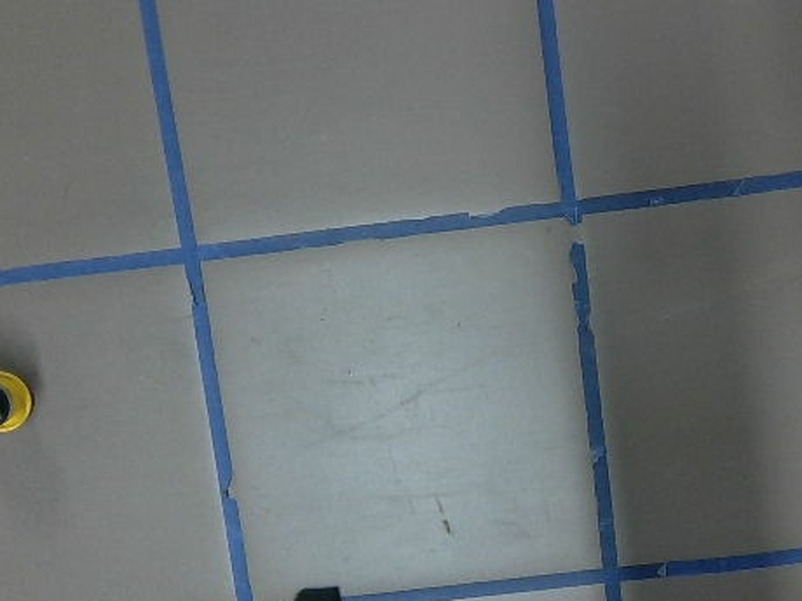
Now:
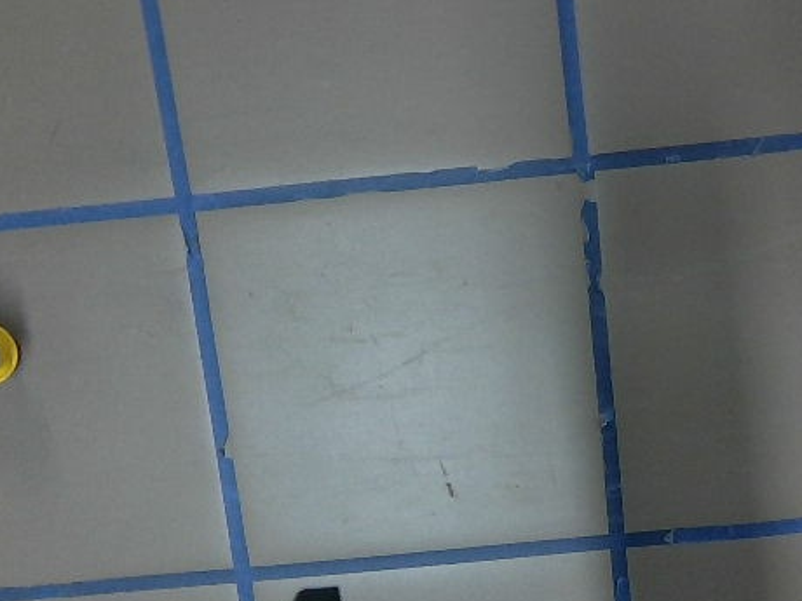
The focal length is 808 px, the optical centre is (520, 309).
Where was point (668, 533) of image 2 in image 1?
[661, 567]
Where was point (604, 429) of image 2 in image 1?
[595, 465]
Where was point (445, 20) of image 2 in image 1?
[435, 75]
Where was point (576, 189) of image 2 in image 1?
[564, 232]
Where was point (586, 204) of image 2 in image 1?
[574, 247]
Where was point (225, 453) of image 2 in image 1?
[229, 494]
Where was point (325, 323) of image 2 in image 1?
[324, 365]
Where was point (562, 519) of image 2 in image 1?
[557, 554]
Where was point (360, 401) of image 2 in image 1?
[359, 441]
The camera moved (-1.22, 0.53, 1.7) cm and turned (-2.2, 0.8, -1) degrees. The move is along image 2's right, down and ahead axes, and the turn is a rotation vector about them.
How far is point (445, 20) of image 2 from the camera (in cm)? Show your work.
Same point in image 1: (435, 75)
Lens distortion: small
With the camera's turn undone = (435, 75) rotated by (2.2, -0.8, 1) degrees = (427, 39)
Shift in y = 39 − 20 = 19 px
Pixels from centre = 39 − 309 = -270 px
Depth = (focal length × move down − pixels from centre × move ahead) / shift = (808 × 0.53 − (-270) × 1.7) / 19 = (428.24 − (-459)) / 19 = 887.24 / 19 = 46.7 cm
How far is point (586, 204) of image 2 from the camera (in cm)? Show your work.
Same point in image 1: (574, 247)
Lens distortion: small
With the camera's turn undone = (574, 247) rotated by (2.2, -0.8, 1) degrees = (564, 217)
Shift in x = 564 − 586 = -22 px
Pixels from centre = 564 − 520 = 44 px
Depth = (focal length × move right − pixels from centre × move ahead) / shift = (808 × (-1.22) − 44 × 1.7) / (-22) = (-985.76 − 74.8) / (-22) = -1060.56 / (-22) = 48.2 cm
